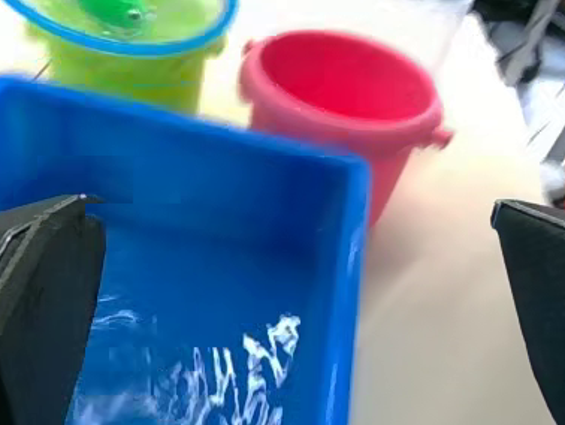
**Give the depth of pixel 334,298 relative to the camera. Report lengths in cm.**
19.6 cm

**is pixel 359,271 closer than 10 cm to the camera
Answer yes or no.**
no

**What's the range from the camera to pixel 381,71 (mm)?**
340 mm

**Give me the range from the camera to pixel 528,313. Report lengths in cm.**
8.9 cm

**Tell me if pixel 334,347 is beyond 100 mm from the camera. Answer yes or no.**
yes

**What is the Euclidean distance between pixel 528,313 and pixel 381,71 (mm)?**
270 mm

